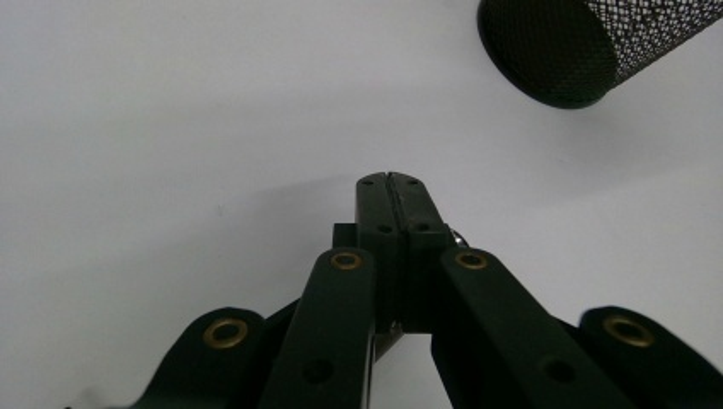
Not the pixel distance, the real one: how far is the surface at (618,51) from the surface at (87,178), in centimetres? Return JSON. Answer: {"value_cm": 20.3}
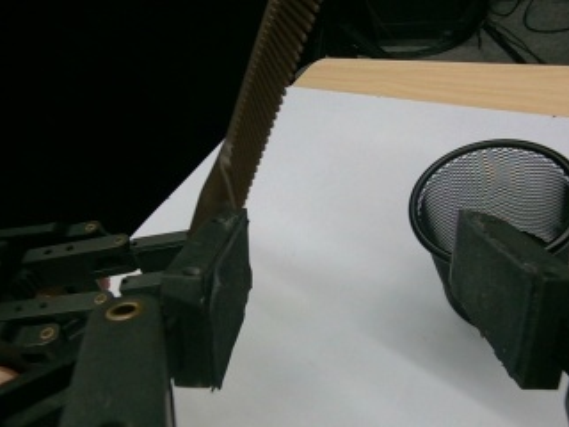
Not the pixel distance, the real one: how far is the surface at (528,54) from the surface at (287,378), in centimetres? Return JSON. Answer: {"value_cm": 148.5}
